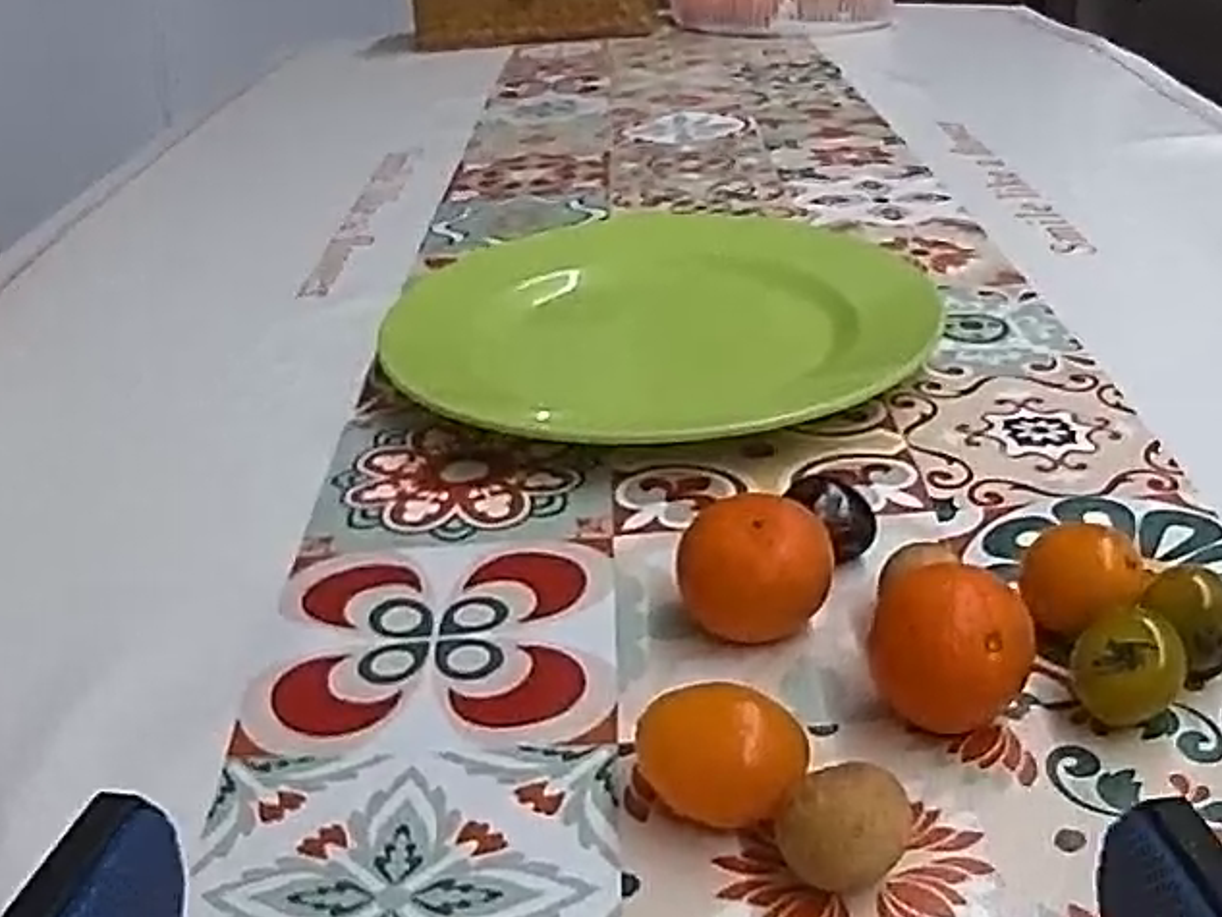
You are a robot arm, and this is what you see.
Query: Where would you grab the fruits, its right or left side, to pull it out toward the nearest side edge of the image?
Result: Right.
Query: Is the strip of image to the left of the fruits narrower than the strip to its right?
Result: No.
